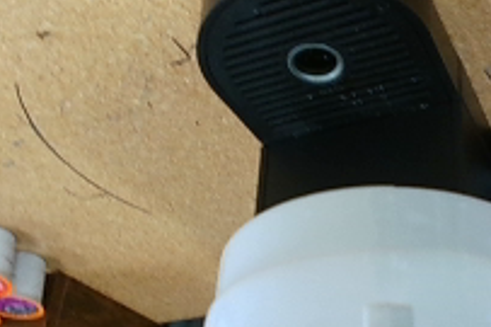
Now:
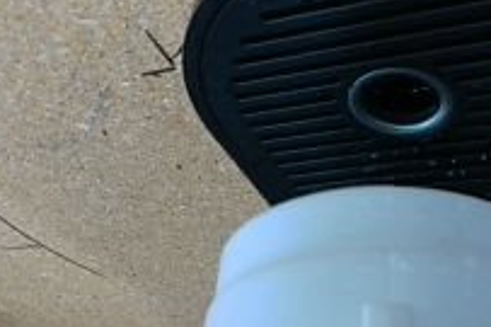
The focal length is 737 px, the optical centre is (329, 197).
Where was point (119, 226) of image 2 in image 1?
[161, 172]
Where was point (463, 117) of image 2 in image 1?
[351, 68]
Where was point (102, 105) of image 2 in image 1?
[148, 86]
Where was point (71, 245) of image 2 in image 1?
[128, 191]
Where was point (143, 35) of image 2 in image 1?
[170, 40]
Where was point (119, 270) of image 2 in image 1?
[162, 207]
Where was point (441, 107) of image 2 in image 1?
[338, 63]
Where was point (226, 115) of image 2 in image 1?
[222, 80]
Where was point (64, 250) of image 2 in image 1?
[123, 195]
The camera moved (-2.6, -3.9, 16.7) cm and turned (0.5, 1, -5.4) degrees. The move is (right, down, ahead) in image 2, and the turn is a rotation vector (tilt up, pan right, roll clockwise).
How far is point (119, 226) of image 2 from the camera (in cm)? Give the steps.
Same point in image 1: (161, 172)
Lens distortion: small
Without the rotation = (161, 172) rotated by (-0.5, -1, 5.4) degrees = (150, 162)
Disparity in y = 162 - 226 = -64 px
Pixels from centre = 162 - 197 = -35 px
Depth = (focal length * move down - pixels from centre * move ahead) / disparity = (737 * (-3.9) - (-35) * 16.7) / (-64) = (-2874.3 - (-584.5)) / (-64) = -2289.8 / (-64) = 35.8 cm
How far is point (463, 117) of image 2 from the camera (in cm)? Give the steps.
Same point in image 1: (351, 68)
Lens distortion: small
Without the rotation = (351, 68) rotated by (-0.5, -1, 5.4) degrees = (350, 77)
Disparity in x = 350 - 463 = -113 px
Pixels from centre = 350 - 329 = 21 px
Depth = (focal length * move right - pixels from centre * move ahead) / disparity = (737 * (-2.6) - 21 * 16.7) / (-113) = (-1916.2 - 350.7) / (-113) = -2266.9 / (-113) = 20.1 cm
